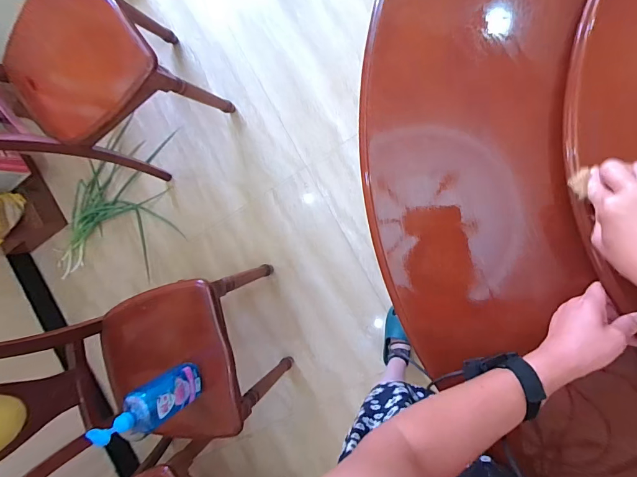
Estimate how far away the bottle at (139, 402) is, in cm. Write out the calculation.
Edges: (95, 445), (198, 368)
Physical size ≈ 30.3 cm
Size in pixels = √((198 − 95)² + (445 − 368)²) = 129 px
Focal length ≈ 360 px
Distance = focal length × physical size ÷ size in pixels = 360 × 30.3 ÷ 129 = 84.6 cm
